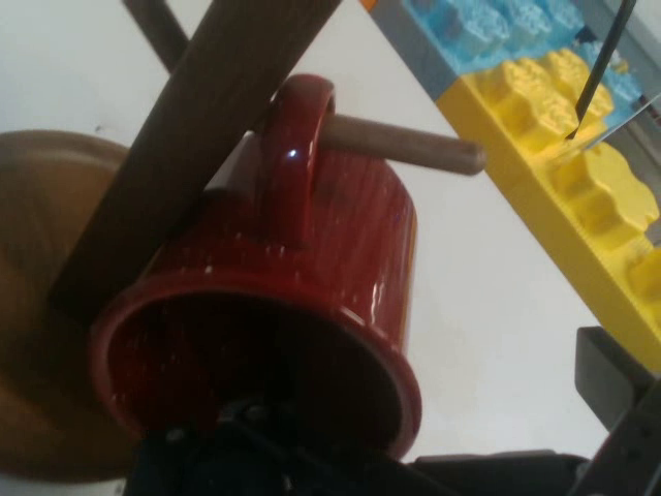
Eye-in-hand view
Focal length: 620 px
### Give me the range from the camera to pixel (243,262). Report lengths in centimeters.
16.1 cm.

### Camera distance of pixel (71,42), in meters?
0.340 m.

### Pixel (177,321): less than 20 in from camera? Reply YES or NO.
YES.

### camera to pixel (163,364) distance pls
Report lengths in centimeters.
21.6 cm.

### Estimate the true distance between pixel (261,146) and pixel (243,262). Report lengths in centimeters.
3.1 cm.

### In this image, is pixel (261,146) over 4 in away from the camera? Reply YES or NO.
YES.

